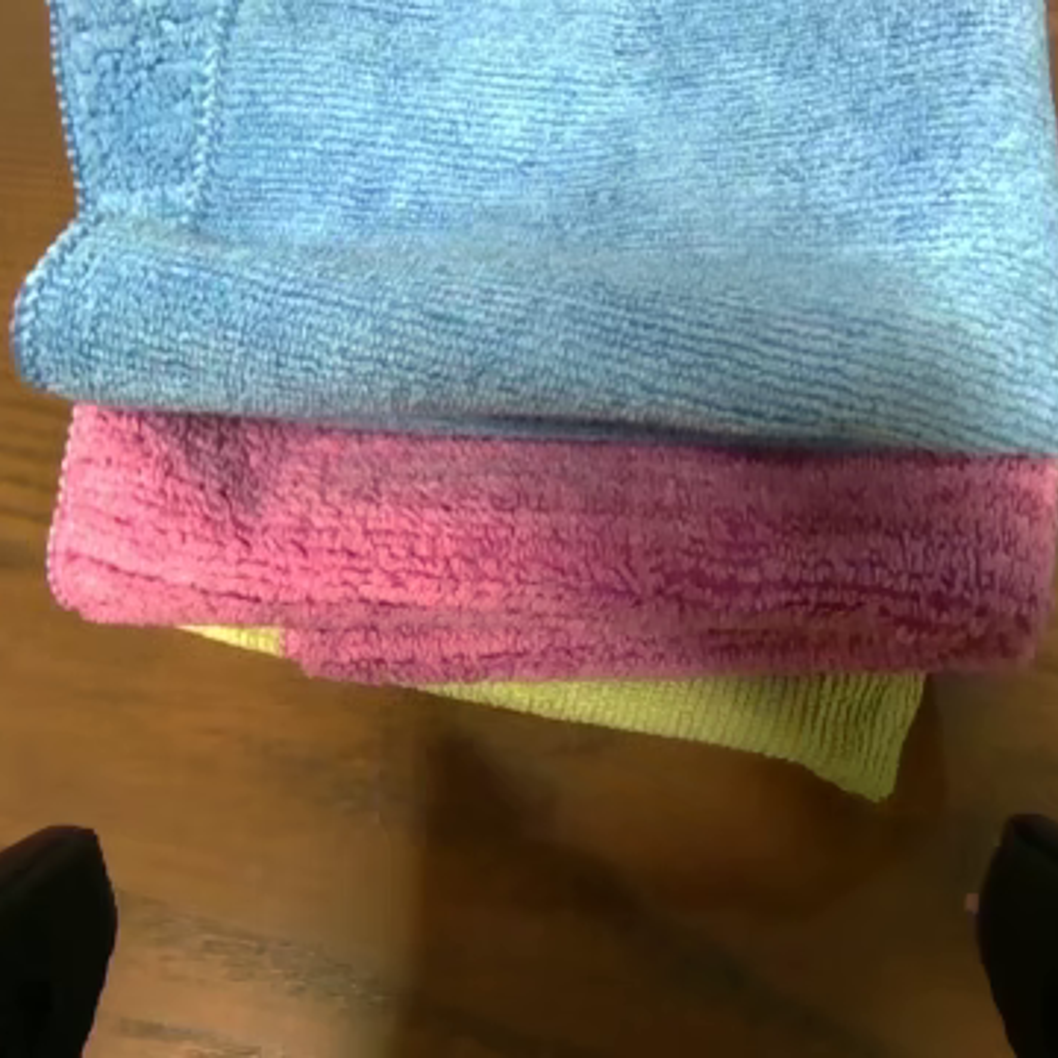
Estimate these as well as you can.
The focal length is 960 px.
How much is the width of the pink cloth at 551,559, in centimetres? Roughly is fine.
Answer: 4 centimetres
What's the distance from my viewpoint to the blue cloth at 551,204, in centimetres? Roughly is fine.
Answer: 15 centimetres
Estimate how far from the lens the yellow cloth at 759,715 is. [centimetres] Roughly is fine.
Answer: 17 centimetres
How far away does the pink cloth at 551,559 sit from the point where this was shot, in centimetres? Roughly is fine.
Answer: 14 centimetres
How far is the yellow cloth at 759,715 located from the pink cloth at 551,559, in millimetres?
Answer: 52 millimetres
